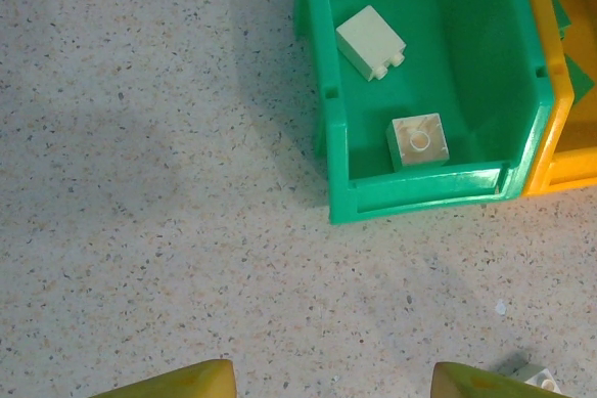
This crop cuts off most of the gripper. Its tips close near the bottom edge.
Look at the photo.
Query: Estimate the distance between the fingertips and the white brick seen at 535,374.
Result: 203 millimeters.
